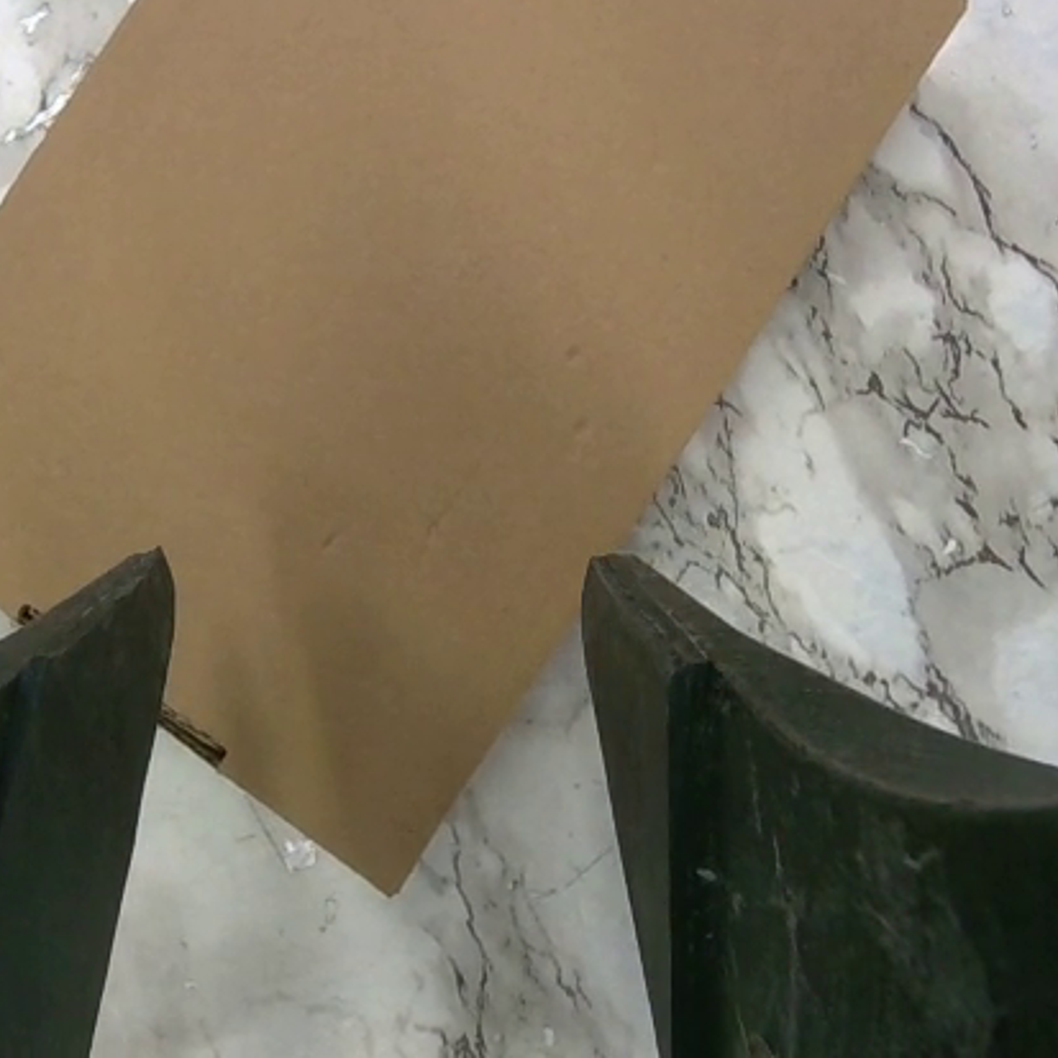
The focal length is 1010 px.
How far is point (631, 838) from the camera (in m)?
0.122
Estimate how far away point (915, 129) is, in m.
0.219
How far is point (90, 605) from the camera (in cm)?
11.9
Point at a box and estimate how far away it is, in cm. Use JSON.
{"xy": [418, 316], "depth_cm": 19.4}
